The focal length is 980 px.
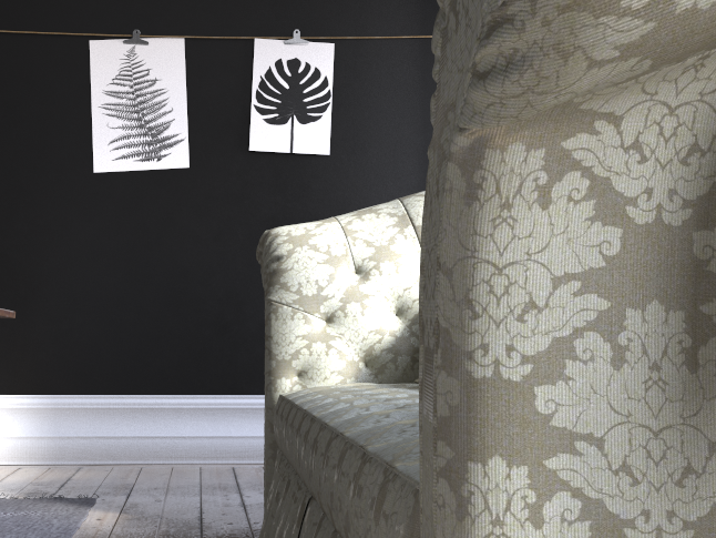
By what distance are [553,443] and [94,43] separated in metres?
4.46

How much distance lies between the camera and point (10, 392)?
4.57 meters

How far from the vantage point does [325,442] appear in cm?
161

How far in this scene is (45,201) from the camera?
4.67m

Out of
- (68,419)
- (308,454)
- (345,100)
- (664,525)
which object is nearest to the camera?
(664,525)

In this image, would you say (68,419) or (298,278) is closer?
(298,278)

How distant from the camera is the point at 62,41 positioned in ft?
15.6

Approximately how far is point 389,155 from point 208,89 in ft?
3.15

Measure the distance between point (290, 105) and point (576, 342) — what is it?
4.27m

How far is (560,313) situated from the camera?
741 mm

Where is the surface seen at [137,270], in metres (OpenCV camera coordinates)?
(-1.07, 0.01, 4.72)

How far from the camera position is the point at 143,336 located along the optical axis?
470 cm

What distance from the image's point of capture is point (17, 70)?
15.4ft

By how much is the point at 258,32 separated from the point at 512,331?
173 inches

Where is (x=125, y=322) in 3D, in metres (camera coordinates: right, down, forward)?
(-1.12, 0.26, 4.69)

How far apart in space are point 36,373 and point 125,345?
44 cm

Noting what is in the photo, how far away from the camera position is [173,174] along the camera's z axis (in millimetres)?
4784

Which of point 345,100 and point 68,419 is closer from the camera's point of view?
point 68,419

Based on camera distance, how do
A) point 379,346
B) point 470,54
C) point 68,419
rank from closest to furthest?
point 470,54, point 379,346, point 68,419

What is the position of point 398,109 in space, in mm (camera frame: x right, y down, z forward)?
(202, -806, 4993)

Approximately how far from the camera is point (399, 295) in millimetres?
2992

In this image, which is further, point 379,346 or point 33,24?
point 33,24

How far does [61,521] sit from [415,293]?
1.31 m
